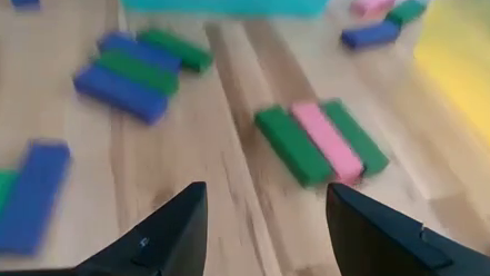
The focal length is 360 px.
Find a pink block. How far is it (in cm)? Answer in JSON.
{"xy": [342, 158], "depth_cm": 27.4}
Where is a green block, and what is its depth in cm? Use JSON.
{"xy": [303, 158], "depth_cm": 26.9}
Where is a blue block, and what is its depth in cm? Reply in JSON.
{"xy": [21, 223], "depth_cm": 20.5}
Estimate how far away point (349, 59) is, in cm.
39.1
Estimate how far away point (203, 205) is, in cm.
9.2
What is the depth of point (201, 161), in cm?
27.2
